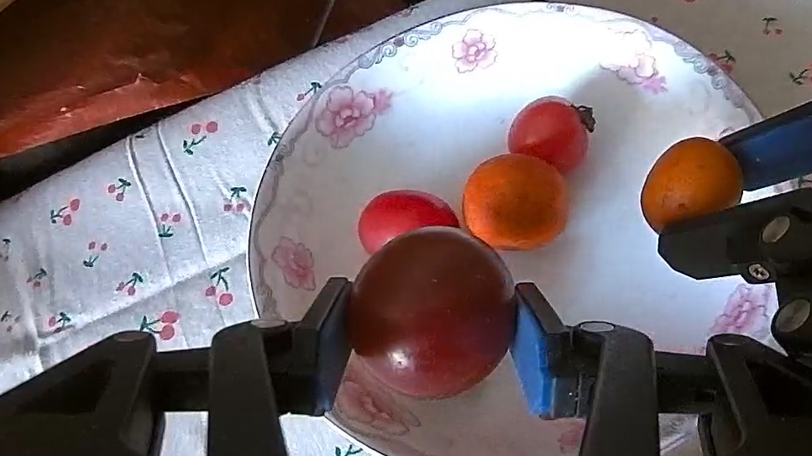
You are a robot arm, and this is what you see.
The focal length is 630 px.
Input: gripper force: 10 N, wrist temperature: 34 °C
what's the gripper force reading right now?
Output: the gripper force is reading 10 N.
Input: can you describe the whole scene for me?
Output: a white plate with pink flowers sits on a white cloth printed with little cherries, and a few small red and orange round fruits are on it. black and blue gripper jaws hold a dark red round item in front, and another gripper on the right has a small orange fruit in its tips. there's a reddish brown surface in the top left corner.
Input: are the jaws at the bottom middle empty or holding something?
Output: holding something
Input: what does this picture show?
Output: a gripper holding a shiny dark red round item over a floral plate with small red and orange fruits on it.
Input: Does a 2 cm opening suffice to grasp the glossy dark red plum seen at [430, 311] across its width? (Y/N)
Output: N
